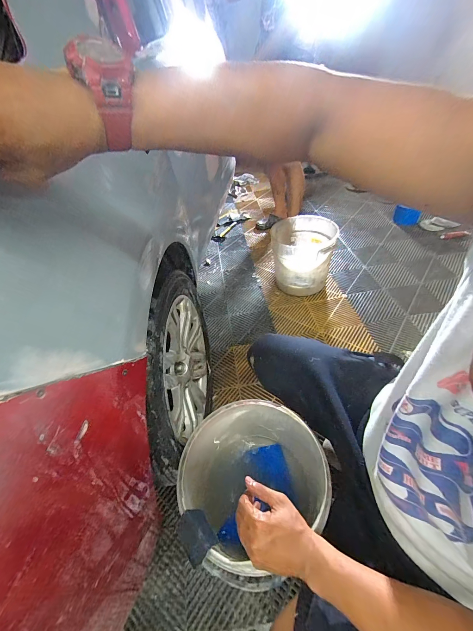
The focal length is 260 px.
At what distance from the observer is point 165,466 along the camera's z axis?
20.98 inches

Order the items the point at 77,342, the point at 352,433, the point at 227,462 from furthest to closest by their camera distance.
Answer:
the point at 227,462
the point at 352,433
the point at 77,342

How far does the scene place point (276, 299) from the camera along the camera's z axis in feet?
4.491

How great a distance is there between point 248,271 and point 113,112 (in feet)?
4.420

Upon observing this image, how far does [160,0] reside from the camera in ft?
3.875

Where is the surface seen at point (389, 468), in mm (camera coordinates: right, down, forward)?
(212, 212, 367)

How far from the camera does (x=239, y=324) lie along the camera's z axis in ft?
4.124

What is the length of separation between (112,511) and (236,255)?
1.520 meters

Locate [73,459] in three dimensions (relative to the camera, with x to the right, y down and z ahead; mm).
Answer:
(-176, 156, 286)

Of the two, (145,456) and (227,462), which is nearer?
(145,456)

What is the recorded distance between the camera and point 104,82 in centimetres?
21.7

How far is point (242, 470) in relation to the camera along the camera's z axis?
698mm

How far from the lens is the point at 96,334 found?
12.88 inches

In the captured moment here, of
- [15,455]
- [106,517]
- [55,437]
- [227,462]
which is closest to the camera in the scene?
[15,455]

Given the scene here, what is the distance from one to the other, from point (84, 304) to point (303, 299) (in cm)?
115.8

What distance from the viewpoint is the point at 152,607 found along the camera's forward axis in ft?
2.035

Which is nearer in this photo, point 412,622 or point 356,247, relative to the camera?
point 412,622

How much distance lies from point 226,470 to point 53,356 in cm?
58.2

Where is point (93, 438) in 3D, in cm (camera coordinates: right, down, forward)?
(-16.8, 14.5, 31.2)

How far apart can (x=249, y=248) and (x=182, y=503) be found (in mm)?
1514

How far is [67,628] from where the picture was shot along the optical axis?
291 mm

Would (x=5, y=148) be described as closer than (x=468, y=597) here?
Yes

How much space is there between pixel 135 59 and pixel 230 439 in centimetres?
100.7
